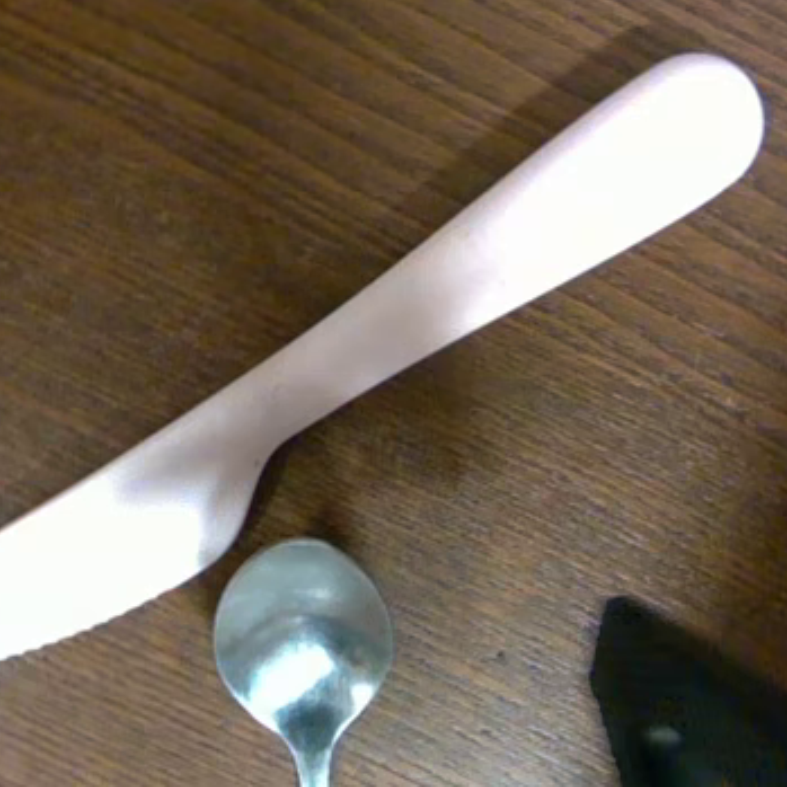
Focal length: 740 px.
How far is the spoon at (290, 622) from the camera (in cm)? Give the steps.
Physical span ~ 2.8 cm
Endpoints: (245, 562), (359, 714)
Apparent span = sqrt((359 - 245)**2 + (714 - 562)**2) = 190 px
Depth = focal length * physical span / apparent span = 740 * 2.8 / 190 = 10.9 cm
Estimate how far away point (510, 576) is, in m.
0.122
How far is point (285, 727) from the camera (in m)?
0.110
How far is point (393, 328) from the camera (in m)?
0.119
